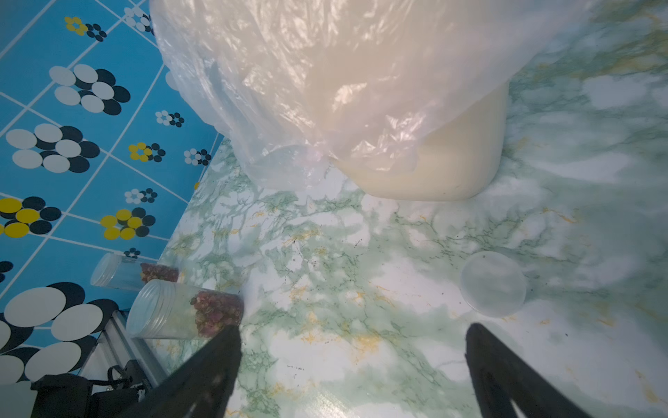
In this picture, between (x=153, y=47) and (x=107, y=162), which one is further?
(x=153, y=47)

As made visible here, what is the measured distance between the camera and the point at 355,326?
272mm

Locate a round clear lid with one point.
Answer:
(494, 283)

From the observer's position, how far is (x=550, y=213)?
0.741ft

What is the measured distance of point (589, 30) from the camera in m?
0.281

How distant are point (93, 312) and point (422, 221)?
30.92 inches

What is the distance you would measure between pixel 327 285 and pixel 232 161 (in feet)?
1.390

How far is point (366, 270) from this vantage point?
0.962 ft

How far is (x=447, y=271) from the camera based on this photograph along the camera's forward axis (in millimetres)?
249

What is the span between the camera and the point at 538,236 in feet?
0.732

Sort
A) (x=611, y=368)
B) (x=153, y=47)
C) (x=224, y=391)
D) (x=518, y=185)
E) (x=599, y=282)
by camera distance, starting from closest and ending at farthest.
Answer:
1. (x=224, y=391)
2. (x=611, y=368)
3. (x=599, y=282)
4. (x=518, y=185)
5. (x=153, y=47)

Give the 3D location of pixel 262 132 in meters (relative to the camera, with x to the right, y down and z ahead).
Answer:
(-0.049, -0.039, 0.135)

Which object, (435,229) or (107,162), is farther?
(107,162)

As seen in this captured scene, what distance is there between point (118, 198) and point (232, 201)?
1.046 feet

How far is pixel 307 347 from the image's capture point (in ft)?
0.950

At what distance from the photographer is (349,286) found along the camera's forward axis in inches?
11.63

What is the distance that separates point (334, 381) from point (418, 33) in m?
0.301

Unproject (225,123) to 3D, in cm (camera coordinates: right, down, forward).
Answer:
(-7.8, -4.8, 14.9)
